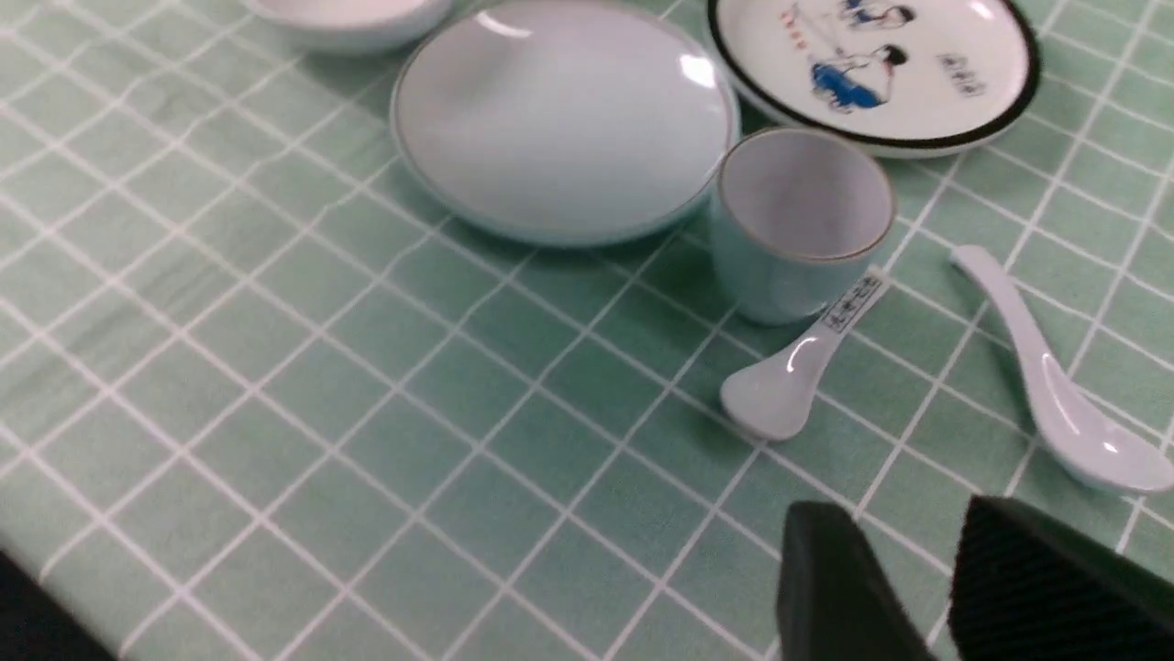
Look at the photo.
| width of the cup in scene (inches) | 2.8 |
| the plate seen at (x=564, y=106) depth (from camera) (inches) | 18.1 |
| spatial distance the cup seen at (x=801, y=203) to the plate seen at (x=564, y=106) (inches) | 6.0 |
